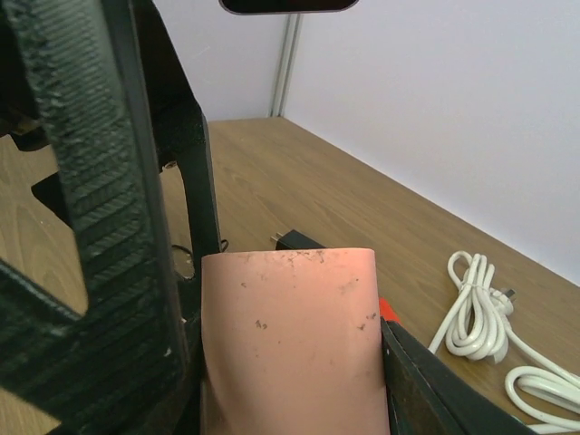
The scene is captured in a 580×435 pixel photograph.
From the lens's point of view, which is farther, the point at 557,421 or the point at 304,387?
the point at 557,421

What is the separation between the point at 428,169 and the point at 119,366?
0.673 metres

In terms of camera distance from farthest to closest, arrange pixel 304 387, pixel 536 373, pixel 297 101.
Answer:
pixel 297 101 → pixel 536 373 → pixel 304 387

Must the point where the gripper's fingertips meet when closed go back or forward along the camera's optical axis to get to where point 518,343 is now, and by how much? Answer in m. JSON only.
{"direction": "forward", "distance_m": 0.248}

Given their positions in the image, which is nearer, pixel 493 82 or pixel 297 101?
pixel 493 82

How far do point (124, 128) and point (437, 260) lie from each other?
488 mm

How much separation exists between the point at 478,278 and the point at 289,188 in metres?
0.294

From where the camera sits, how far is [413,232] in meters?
0.529

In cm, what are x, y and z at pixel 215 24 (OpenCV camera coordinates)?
(-15.1, -38.6, 69.6)

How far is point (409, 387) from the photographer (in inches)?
2.93

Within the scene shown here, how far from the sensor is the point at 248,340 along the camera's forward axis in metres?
0.075

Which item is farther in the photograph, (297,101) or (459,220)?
(297,101)

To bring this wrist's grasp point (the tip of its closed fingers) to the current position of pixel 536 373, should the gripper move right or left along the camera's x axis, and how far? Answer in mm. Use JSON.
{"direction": "right", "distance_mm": 215}

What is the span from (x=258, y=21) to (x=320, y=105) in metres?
0.221

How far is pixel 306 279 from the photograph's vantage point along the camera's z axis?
0.256 feet

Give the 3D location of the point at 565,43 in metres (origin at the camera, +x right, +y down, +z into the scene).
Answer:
(0.365, -0.233, 0.468)

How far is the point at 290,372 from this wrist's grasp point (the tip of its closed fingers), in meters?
0.022

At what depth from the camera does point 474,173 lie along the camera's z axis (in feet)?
1.943

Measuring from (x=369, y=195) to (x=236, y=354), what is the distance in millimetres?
552

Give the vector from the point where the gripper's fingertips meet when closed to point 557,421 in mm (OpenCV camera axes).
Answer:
(216, 132, 190)

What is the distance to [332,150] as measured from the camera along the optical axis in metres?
0.747

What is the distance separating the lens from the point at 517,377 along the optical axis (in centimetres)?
31.0

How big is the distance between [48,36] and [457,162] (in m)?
0.653

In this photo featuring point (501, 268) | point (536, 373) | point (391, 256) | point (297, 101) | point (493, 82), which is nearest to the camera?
point (536, 373)

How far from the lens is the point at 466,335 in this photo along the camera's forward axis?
33.9cm

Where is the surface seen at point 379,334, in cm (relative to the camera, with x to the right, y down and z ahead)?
(2.1, 2.8, 8.5)

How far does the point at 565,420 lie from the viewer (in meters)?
0.290
